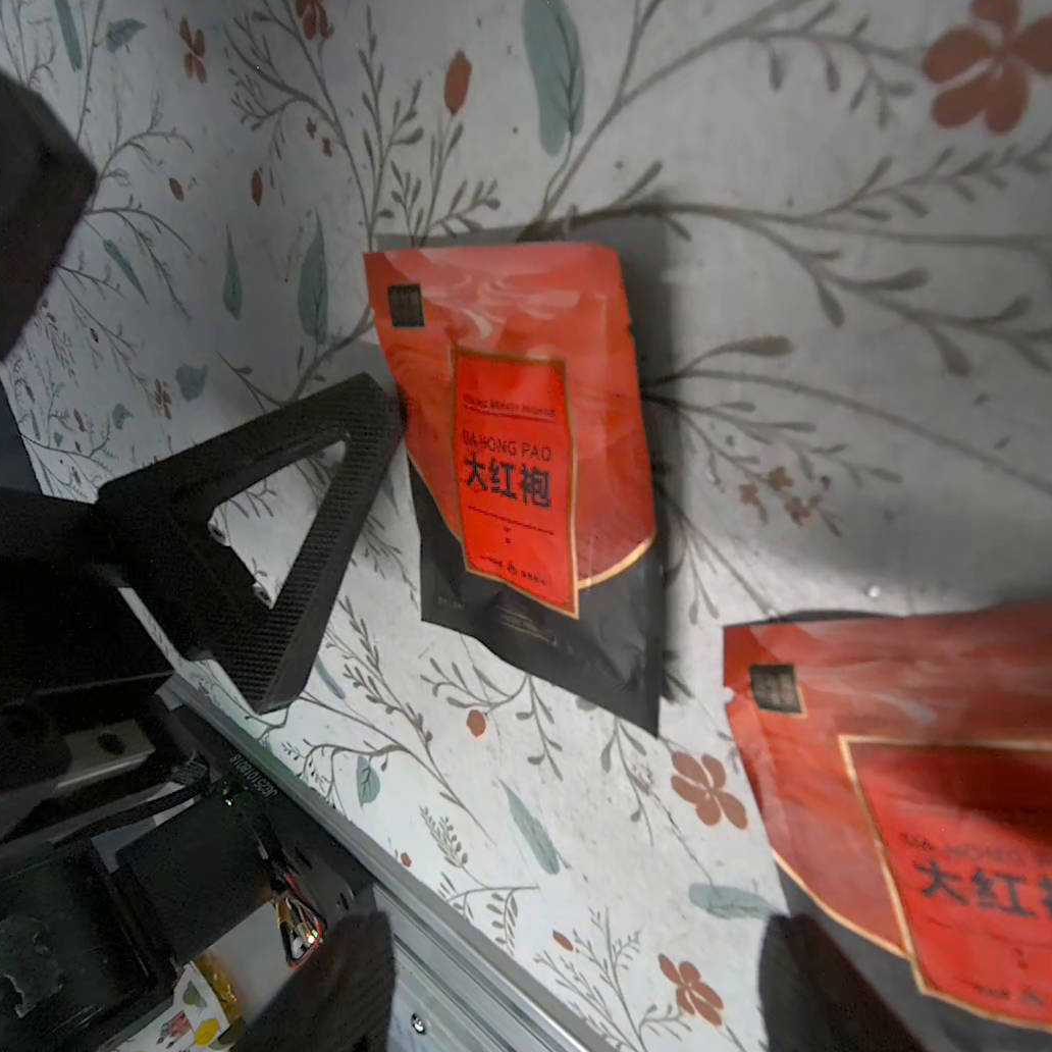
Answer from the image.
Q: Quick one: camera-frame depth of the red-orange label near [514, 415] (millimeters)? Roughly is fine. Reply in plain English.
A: It's 138 millimeters away.
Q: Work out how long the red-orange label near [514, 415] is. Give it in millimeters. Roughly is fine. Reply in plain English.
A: I'd say 47 millimeters.
